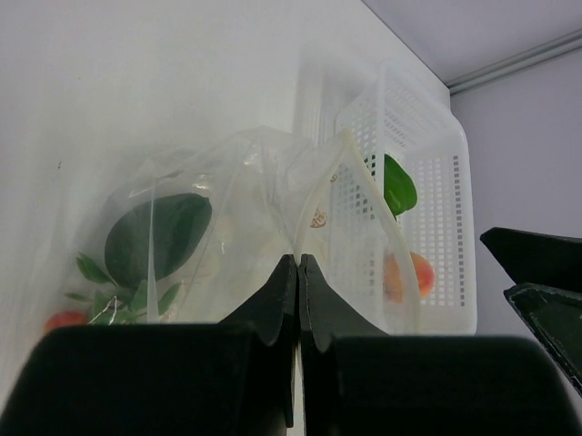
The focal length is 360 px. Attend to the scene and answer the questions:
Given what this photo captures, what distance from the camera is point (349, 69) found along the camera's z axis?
56.6 centimetres

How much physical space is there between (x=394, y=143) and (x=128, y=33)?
0.432m

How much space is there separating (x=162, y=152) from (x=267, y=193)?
122 millimetres

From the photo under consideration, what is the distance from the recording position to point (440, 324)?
1.755 ft

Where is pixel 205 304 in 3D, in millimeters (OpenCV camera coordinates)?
(-84, 81, 334)

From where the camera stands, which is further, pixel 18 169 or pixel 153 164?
pixel 153 164

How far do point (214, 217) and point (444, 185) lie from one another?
41.2 centimetres

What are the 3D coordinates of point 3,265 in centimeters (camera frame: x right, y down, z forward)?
(-19.8, 3.2, 23.7)

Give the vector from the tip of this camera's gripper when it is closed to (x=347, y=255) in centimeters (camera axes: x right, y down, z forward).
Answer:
(6.4, 2.7, 29.4)

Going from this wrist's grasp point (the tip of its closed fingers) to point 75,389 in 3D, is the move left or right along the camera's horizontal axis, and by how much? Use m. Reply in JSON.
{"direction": "left", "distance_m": 0.020}

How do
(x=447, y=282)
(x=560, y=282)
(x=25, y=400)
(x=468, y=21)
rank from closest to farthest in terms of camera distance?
(x=25, y=400) → (x=560, y=282) → (x=447, y=282) → (x=468, y=21)

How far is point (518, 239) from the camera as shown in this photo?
0.763ft

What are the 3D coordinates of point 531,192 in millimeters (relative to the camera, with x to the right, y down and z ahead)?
(490, -55, 730)

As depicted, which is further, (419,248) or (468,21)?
(468,21)

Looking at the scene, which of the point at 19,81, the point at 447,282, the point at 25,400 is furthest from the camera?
the point at 447,282

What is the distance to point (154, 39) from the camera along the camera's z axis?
13.26 inches

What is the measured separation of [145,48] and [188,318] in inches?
9.97

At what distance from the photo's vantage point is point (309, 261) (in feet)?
0.439

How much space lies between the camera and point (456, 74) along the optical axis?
0.851 m

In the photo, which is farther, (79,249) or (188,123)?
(188,123)

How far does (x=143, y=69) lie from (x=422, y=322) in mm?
503

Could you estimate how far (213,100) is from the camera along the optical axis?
37.5 centimetres

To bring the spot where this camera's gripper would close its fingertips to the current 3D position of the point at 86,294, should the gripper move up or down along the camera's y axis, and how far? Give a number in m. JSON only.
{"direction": "down", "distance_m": 0.039}

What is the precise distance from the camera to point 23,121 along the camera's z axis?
256mm

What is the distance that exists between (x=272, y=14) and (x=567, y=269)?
16.91 inches

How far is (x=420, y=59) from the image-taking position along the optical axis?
2.592 ft

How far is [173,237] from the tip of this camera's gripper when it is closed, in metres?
0.197
